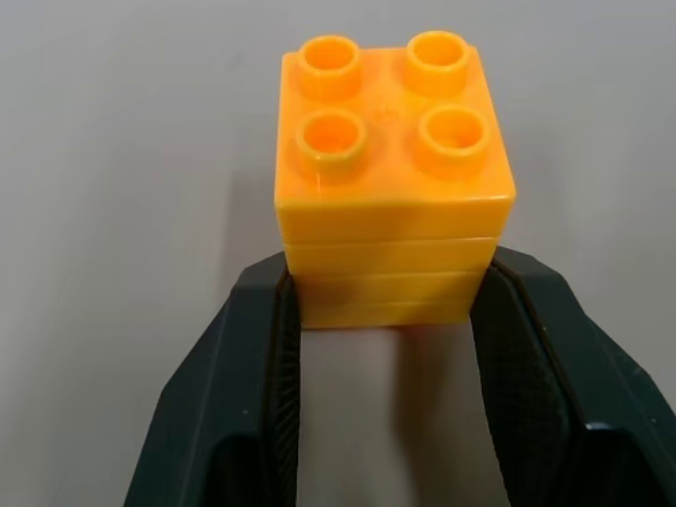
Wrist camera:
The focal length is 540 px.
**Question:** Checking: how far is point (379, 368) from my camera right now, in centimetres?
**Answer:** Somewhere near 9.5 centimetres.

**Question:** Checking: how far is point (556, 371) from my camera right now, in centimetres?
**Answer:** Somewhere near 6.3 centimetres.

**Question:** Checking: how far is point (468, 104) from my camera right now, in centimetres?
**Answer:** Somewhere near 8.1 centimetres.

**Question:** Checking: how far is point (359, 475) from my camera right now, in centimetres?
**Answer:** Somewhere near 8.8 centimetres.

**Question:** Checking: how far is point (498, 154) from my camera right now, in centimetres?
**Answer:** Somewhere near 7.6 centimetres.

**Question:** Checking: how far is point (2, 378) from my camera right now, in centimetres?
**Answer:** Somewhere near 9.8 centimetres.

